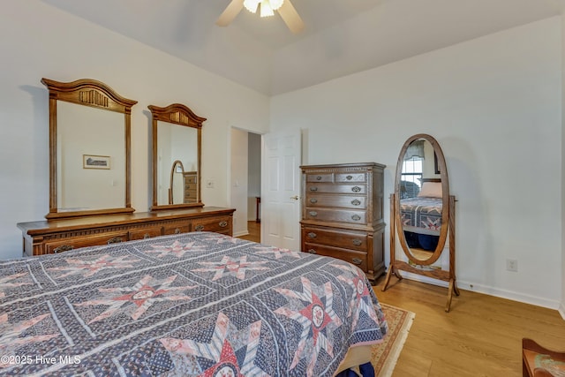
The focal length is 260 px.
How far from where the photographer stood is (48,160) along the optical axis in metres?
2.24

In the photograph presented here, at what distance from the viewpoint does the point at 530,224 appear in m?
2.54

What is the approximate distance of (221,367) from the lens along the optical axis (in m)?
0.67

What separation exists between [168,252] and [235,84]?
311 cm

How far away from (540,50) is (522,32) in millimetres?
264

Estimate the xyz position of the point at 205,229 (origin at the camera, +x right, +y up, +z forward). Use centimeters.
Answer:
(-85, -46, 284)

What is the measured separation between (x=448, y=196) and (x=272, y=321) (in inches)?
96.5

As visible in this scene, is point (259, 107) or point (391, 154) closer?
point (391, 154)

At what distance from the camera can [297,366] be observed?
86 cm

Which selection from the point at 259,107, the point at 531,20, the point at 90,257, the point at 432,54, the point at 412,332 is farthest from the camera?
the point at 259,107

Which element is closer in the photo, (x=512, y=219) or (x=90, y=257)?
(x=90, y=257)

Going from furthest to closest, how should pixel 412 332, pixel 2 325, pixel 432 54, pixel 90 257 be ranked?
pixel 432 54, pixel 412 332, pixel 90 257, pixel 2 325

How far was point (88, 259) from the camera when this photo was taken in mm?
1314

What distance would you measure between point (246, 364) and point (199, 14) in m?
3.21

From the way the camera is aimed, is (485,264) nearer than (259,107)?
Yes

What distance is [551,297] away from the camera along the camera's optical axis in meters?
2.45

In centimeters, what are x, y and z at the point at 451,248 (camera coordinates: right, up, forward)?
(171, -61, 260)

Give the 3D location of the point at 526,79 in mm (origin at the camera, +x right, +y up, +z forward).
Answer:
(2429, 1089, 2557)

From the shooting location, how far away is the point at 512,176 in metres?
2.61

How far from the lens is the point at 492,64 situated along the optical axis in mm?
2723

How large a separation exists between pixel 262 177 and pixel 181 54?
2177 mm

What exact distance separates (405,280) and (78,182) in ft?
12.2

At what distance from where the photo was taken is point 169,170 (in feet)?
10.1
